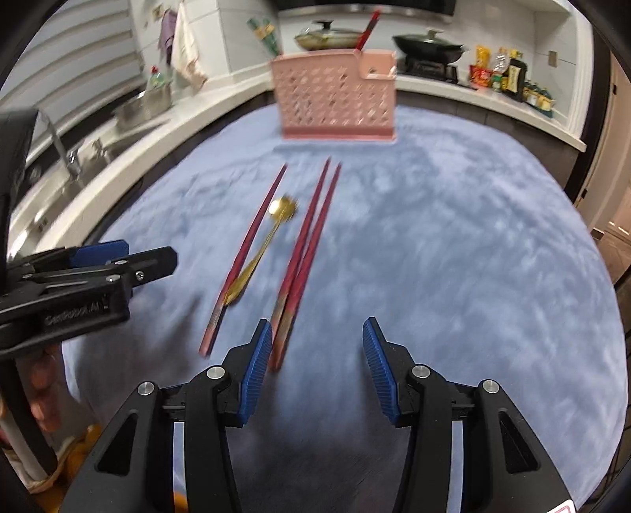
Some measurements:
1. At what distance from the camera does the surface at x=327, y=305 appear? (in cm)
16.5 cm
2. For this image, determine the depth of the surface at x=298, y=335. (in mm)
153 mm
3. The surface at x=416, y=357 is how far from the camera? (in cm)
13.4 cm
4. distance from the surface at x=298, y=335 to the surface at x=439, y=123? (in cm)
47.2 cm
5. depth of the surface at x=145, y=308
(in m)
0.176 m
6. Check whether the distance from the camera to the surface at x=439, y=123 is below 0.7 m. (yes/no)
Yes
